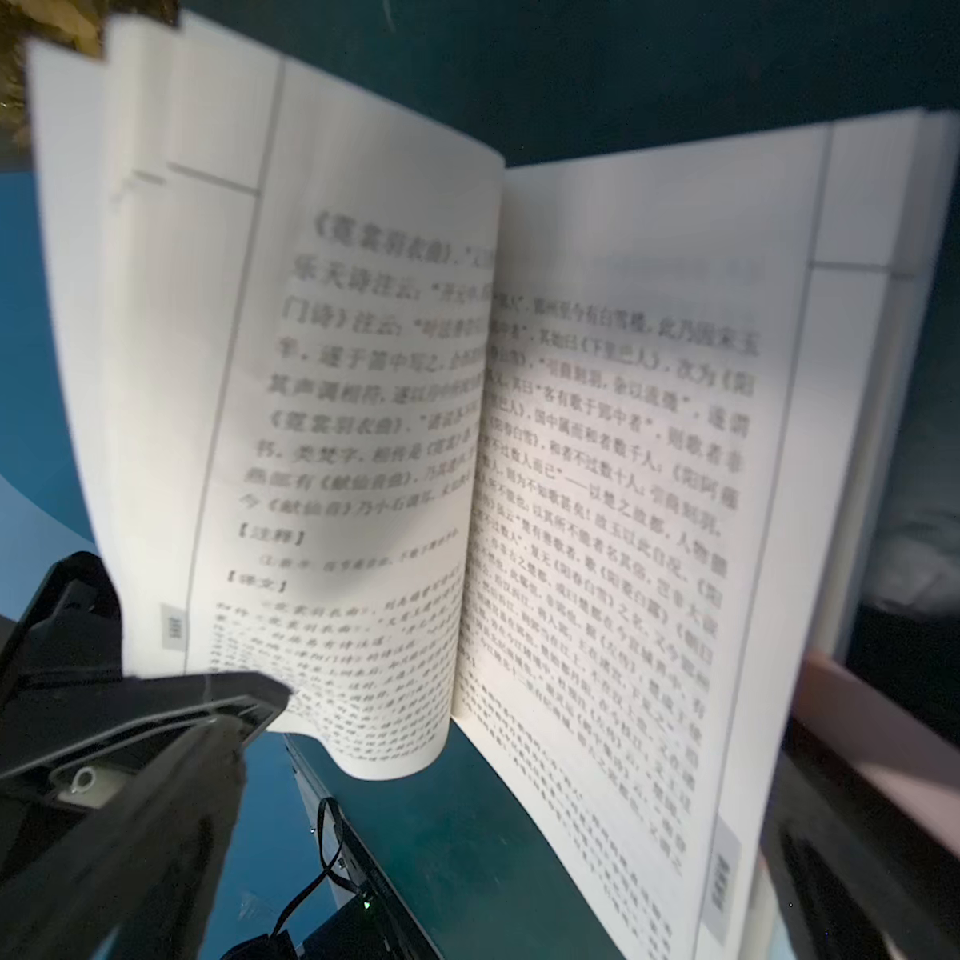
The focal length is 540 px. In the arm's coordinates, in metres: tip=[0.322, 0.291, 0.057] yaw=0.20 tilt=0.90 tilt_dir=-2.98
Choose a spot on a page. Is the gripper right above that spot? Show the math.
Page: pixel (690, 291)
Spot straight below the gripper: (641, 667)
Error right in the image ≈ -0.004 m
Error up in the image ≈ 0.072 m
Image right, in the arm's axes = (cos(yaw), sin(yaw)) = (cos(0.20), sin(0.20)) = (0.980, 0.199)
Image up, in the arm's axes = (-sin(yaw), cos(yaw)) = (-0.199, 0.980)
Move = error right · image right + error up · image up = -0.004 · (0.980, 0.199) + 0.072 · (-0.199, 0.980) = (-0.018, 0.070) m
Goal = tip + move = (0.322, 0.291) + (-0.018, 0.070) = (0.304, 0.361) m
Length of the move = √((-0.018)² + 0.070²) = 0.072 m
Lined up (within 0.02 m)? 0.072 ≥ 0.02, so no
